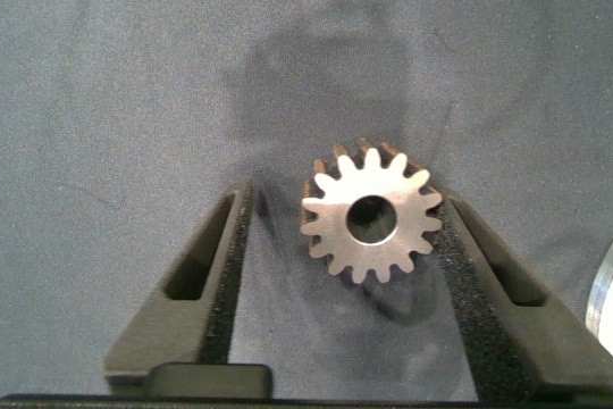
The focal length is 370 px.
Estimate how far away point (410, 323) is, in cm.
14.8
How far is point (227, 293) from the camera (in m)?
0.085
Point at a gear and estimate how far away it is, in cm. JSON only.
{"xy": [383, 219], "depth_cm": 12.4}
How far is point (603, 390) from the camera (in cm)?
6.3
